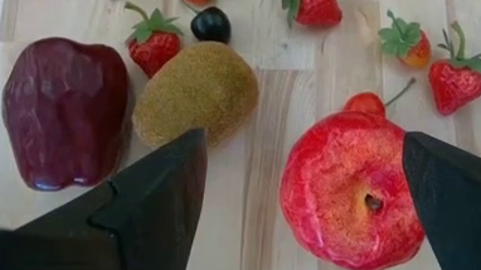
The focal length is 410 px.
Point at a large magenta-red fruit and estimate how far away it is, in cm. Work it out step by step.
Position in the image: (68, 86)
Endpoints: (66, 39), (66, 186)
Size in pixels = 186 - 39 = 147 px
True size ~ 7.7 cm
Distance = focal length * true size / size in pixels = 410 * 7.7 / 147 = 21.5 cm
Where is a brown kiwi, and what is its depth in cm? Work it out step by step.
Position in the image: (199, 92)
Endpoints: (151, 147), (241, 57)
Size in pixels = sqrt((241 - 151)**2 + (147 - 57)**2) = 127 px
True size ~ 6.8 cm
Distance = focal length * true size / size in pixels = 410 * 6.8 / 127 = 22.0 cm
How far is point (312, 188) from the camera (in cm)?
18.7
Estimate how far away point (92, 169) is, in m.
0.215
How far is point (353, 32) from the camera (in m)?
0.268
